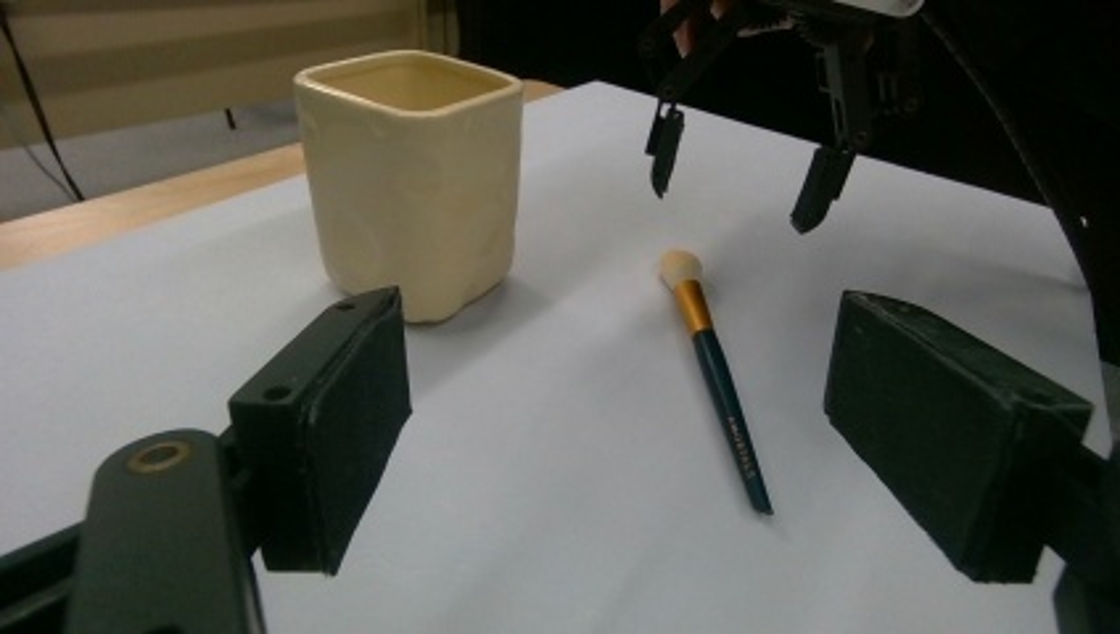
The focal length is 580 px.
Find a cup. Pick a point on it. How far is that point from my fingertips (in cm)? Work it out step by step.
Where the fingertips would meet: at (610, 327), depth ≈ 11.2 cm
Cup: at (410, 154), depth ≈ 23.2 cm
Forward = object depth - fingertip depth = 23.2 - 11.2 = 12.0 cm
Right of the fingertips ≈ -7.0 cm
Down from the fingertips ≈ -6.8 cm
Distance = sqrt(forward^2 + right^2 + down^2) = sqrt(12.0^2 + (-7.0)^2 + (-6.8)^2) = 15.5 cm
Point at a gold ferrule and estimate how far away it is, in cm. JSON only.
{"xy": [690, 294], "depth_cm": 32.1}
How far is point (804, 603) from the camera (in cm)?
19.8
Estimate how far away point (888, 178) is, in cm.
51.7
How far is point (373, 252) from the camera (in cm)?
26.8
